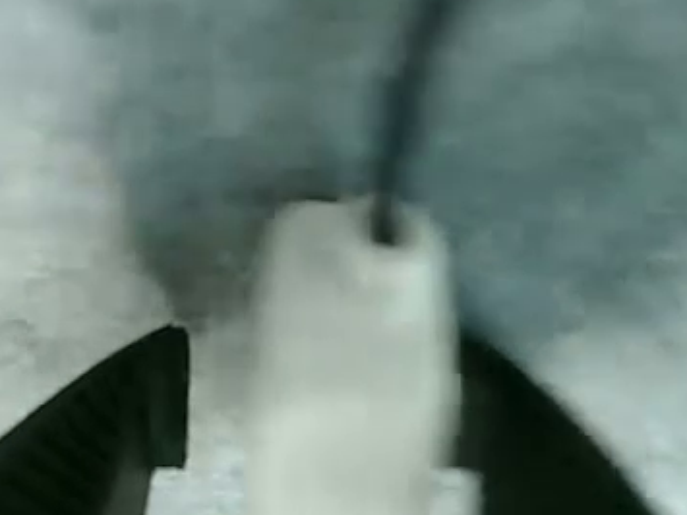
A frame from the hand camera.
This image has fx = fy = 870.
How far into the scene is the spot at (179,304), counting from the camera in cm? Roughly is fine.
11
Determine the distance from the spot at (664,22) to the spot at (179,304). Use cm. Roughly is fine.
6
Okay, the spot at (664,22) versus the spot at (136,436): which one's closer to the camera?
spot at (664,22)
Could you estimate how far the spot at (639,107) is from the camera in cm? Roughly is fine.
9
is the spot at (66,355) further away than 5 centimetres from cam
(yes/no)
yes
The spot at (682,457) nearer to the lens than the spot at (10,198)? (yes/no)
no
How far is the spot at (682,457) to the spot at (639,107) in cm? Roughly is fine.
6
